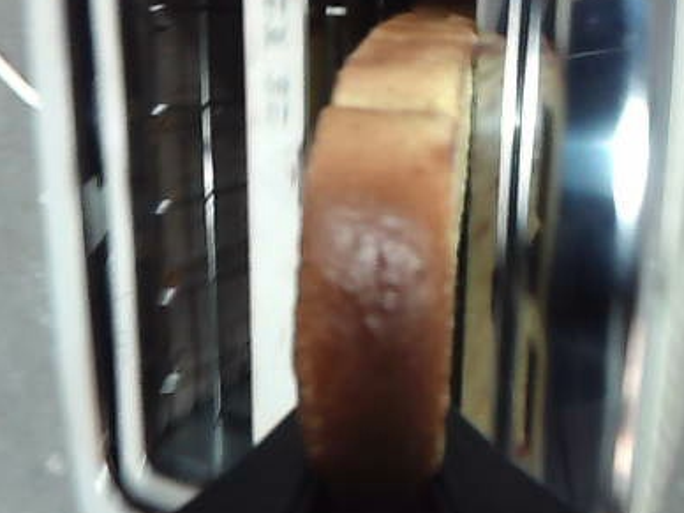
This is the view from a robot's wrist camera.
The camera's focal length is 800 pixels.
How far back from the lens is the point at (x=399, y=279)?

8.1 centimeters.

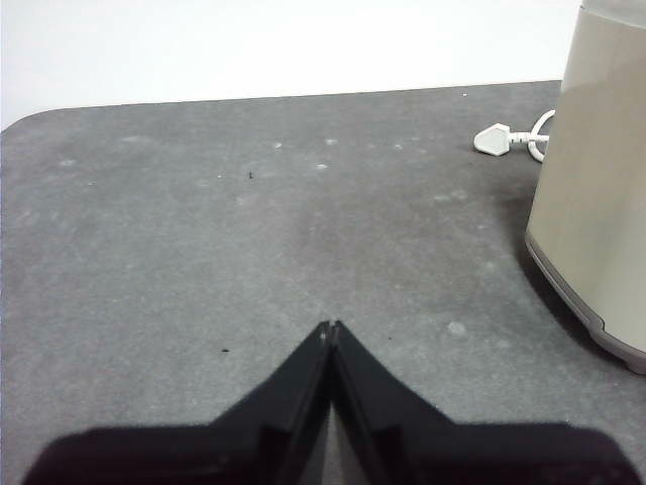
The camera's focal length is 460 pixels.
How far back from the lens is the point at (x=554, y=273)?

29.3 centimeters.

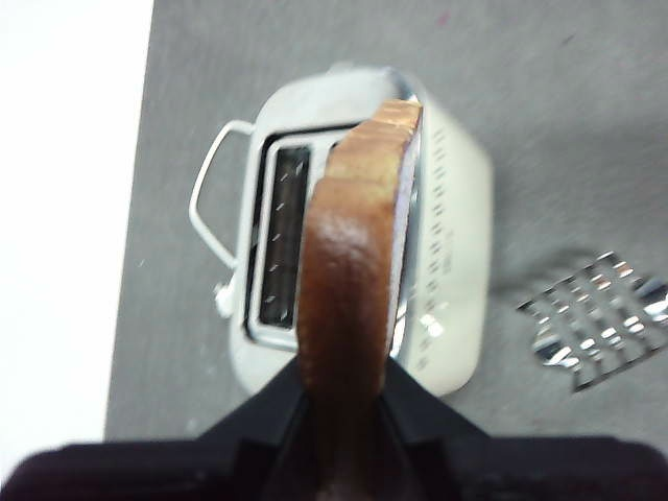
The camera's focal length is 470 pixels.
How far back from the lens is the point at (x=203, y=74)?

72.6 centimeters.

